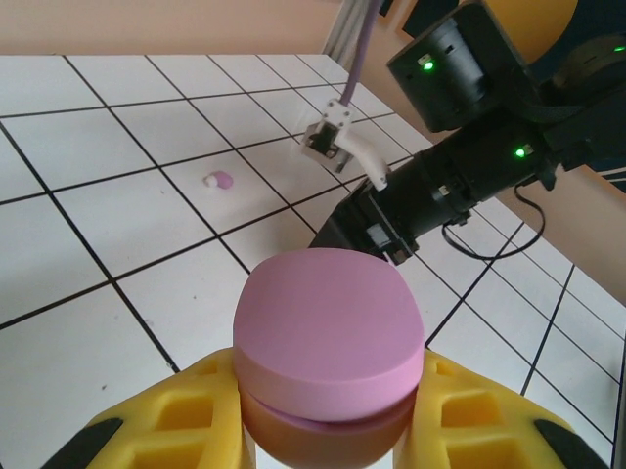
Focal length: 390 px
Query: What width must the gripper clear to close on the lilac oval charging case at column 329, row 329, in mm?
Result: 36 millimeters
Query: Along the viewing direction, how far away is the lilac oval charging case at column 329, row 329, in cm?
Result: 7.3 centimeters
